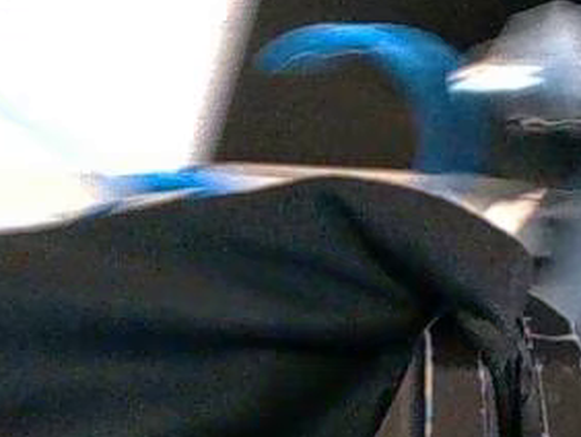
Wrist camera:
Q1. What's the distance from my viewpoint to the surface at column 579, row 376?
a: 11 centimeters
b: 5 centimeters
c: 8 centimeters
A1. c: 8 centimeters

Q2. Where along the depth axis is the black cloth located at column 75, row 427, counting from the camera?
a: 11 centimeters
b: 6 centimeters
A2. a: 11 centimeters

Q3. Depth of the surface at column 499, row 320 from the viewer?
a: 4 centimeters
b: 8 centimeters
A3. b: 8 centimeters

